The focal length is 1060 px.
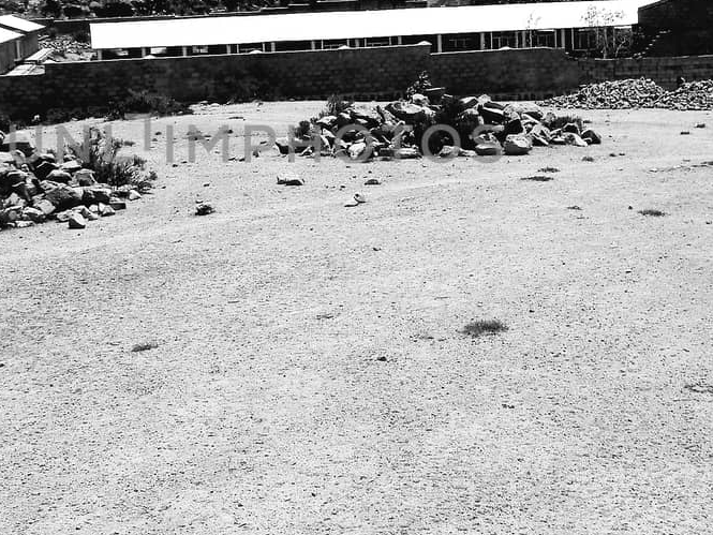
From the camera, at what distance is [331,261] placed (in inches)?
689

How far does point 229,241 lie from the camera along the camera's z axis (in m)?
18.7

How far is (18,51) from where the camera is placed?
2026 inches

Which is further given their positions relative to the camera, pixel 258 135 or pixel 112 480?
pixel 258 135

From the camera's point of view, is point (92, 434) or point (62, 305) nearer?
point (92, 434)

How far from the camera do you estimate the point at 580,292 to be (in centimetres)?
1549

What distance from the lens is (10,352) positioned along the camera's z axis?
14166 mm

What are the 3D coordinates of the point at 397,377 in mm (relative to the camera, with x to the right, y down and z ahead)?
(453, 1268, 12840)

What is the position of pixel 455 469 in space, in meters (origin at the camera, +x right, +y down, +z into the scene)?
(0.92, 1.91, 10.71)

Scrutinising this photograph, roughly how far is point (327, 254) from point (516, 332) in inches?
182

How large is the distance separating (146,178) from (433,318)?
10.9 metres

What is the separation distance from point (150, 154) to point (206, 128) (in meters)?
3.60

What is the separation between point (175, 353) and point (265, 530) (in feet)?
15.3

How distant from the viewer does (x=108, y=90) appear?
108ft

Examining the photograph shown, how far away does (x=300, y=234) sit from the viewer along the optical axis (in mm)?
19139

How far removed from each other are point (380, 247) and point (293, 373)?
18.1 feet

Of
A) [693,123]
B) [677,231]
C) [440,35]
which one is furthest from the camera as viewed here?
[440,35]

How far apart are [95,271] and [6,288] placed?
4.76ft

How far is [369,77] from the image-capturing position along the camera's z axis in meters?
36.8

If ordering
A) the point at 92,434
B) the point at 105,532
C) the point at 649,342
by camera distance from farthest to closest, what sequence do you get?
the point at 649,342 > the point at 92,434 > the point at 105,532

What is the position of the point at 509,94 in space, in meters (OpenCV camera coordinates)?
(5.35, -6.09, 37.56)

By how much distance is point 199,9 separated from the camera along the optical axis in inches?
3042
